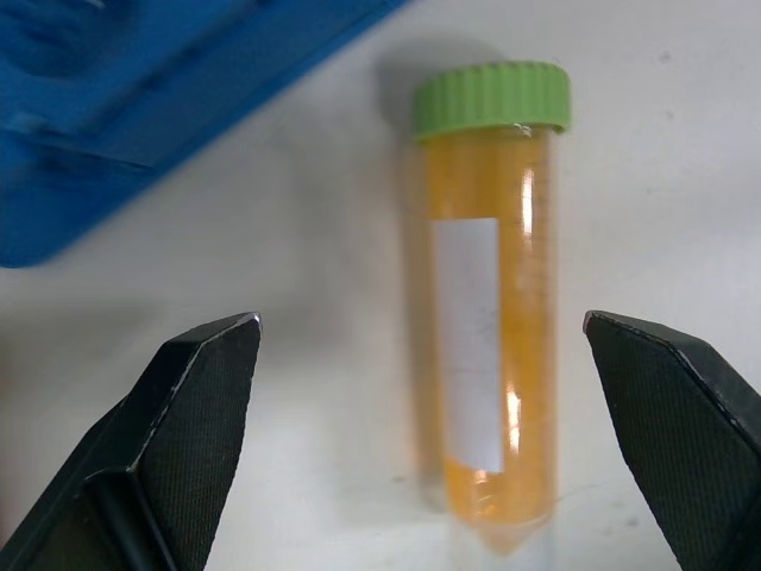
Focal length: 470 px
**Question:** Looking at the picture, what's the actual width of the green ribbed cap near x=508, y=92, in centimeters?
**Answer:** 1.3 centimeters

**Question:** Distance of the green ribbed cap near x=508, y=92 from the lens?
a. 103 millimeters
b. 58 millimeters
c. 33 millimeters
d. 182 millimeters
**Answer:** a

